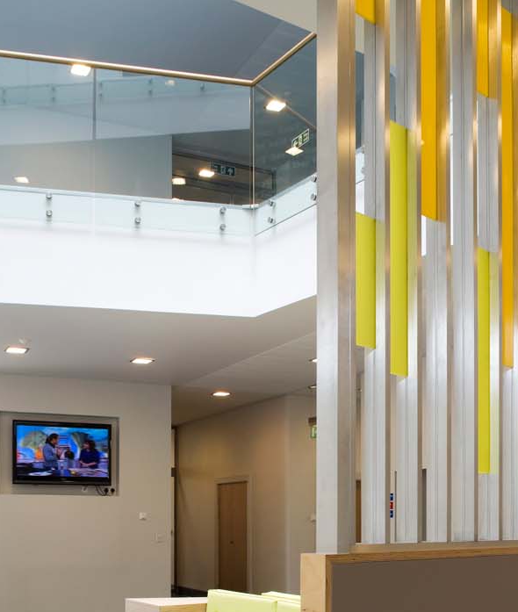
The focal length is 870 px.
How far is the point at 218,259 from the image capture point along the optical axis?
785 cm

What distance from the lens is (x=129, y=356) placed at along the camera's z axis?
9655 millimetres

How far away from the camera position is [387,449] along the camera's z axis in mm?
2067

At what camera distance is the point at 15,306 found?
288 inches

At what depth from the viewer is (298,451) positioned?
12211mm

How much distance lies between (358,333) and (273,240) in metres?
5.54

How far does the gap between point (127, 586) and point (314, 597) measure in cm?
958

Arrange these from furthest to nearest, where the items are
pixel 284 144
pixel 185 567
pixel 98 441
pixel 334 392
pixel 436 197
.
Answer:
pixel 185 567, pixel 98 441, pixel 284 144, pixel 436 197, pixel 334 392

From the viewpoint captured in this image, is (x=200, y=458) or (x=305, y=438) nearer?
(x=305, y=438)

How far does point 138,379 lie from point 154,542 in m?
2.13

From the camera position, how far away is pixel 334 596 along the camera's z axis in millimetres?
1788

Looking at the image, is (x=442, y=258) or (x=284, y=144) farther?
(x=284, y=144)

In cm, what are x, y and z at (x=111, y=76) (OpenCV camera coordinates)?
(-130, -196, 796)

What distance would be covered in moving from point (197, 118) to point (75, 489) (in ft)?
16.7

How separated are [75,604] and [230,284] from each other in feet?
16.8

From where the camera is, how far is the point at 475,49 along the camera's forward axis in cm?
250

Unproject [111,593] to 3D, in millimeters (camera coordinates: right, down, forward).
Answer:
(-1882, 3660, 10640)

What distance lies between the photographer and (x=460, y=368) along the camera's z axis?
2309 mm

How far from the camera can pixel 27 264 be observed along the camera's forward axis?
7366 millimetres

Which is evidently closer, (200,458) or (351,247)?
(351,247)

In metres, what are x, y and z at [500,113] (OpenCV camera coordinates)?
(0.68, -0.53, 2.61)

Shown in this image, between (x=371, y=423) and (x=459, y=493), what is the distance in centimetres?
41

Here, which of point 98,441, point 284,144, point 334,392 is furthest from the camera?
point 98,441
